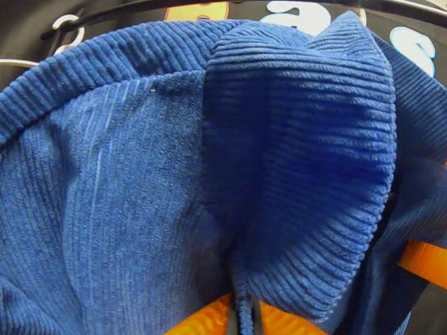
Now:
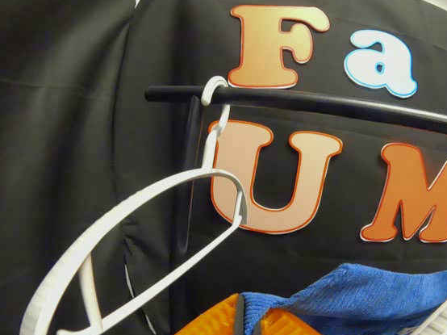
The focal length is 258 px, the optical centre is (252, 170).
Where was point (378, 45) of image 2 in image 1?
[294, 10]
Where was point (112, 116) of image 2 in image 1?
hidden
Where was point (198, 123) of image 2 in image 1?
[56, 44]
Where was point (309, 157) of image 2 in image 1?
hidden
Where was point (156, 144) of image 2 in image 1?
hidden
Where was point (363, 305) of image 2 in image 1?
moved
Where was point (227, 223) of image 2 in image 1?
hidden
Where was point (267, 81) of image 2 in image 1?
hidden
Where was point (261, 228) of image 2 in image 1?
hidden
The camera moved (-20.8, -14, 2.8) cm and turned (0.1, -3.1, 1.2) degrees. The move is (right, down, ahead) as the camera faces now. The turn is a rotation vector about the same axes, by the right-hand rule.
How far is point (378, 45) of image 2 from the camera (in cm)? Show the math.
In image 1: (294, 10)
Lens distortion: too large to triangulate
Estimated depth ~ 59.4 cm
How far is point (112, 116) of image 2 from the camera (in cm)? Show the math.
In image 1: hidden, so can't triangulate
Estimated depth ~ 59.5 cm
